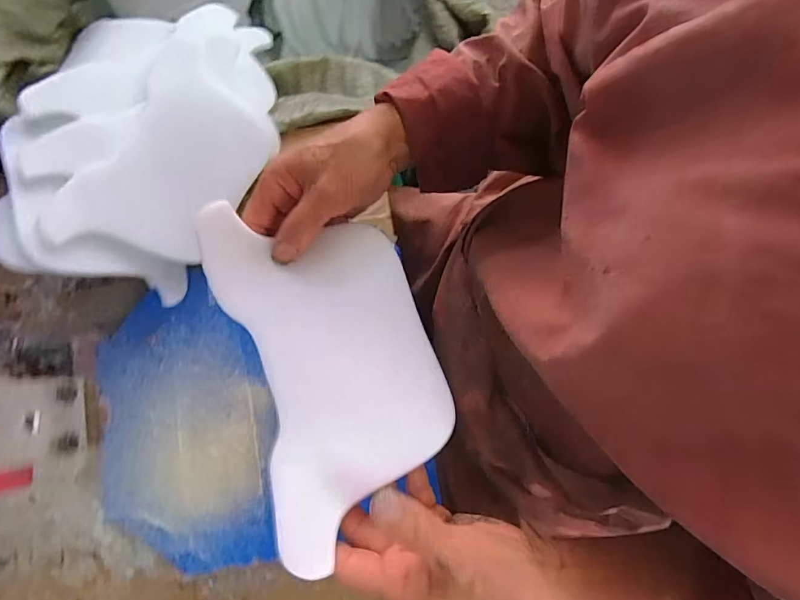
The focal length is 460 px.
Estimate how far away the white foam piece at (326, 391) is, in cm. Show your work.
Opposite edges: (221, 202), (322, 580)
Real size ≈ 26.7 cm
Size in pixels = sqrt((322 - 221)^2 + (580 - 202)^2) = 391 px
Distance = focal length * real size / size in pixels = 460 * 26.7 / 391 = 31.4 cm
